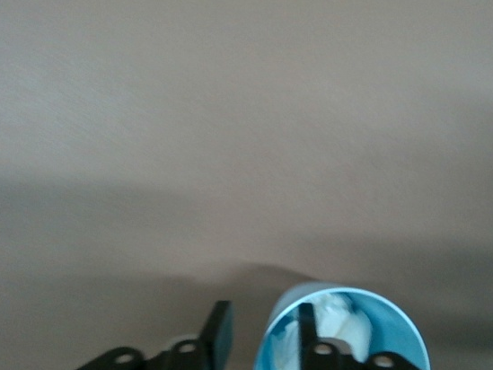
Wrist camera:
- distance, fingertips to the blue cup near 395,334: 2.9 in
